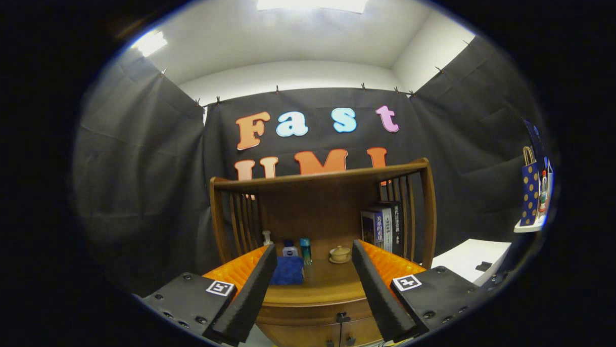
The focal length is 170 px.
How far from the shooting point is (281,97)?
1305 mm

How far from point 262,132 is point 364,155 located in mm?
775

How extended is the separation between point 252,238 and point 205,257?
707mm

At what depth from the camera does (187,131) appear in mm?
1014

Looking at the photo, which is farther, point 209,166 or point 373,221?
point 209,166

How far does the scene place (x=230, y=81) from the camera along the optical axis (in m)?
2.216

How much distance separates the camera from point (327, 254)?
2.236 ft

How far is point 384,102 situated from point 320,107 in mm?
648

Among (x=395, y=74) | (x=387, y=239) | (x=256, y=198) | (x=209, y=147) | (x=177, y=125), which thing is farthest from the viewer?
(x=395, y=74)

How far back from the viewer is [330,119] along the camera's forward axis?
3.934 ft

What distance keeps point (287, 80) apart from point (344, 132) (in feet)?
6.046

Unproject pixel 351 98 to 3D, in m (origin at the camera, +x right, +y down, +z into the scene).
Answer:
(0.388, -0.773, 1.303)

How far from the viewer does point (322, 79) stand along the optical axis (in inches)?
89.77

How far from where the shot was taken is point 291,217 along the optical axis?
71.9cm

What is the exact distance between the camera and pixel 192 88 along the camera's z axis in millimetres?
2176

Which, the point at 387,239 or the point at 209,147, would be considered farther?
the point at 209,147

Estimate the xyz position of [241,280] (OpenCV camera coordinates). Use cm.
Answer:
(-4.4, 8.0, 7.9)

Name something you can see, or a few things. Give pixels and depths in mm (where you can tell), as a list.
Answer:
- small dark knob (342, 317)
- desk (328, 283): 447 mm
- wooden cabinet (312, 313)
